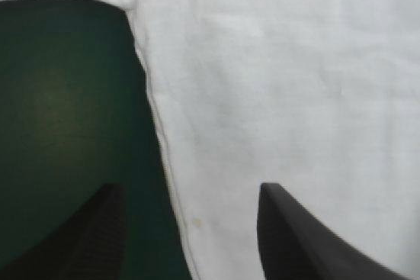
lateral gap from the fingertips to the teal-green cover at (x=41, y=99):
3 inches left
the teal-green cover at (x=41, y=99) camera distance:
7 inches
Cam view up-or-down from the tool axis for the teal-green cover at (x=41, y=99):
up
